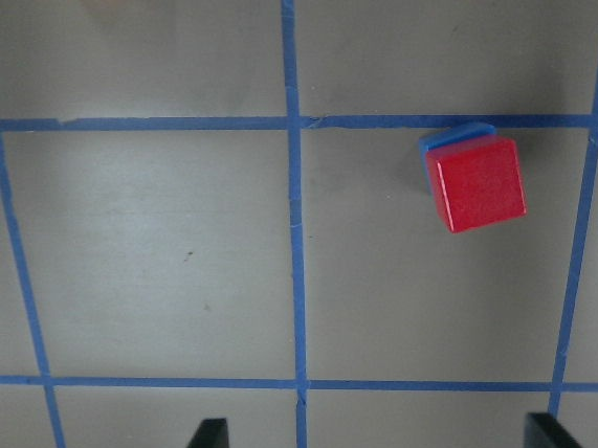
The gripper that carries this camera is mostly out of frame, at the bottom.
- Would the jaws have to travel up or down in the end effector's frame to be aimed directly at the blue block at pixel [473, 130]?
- Up.
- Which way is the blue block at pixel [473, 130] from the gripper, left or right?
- Right.
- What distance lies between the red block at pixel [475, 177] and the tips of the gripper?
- Roughly 19.1 centimeters.
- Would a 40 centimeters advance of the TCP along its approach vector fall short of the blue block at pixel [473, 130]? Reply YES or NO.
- NO.
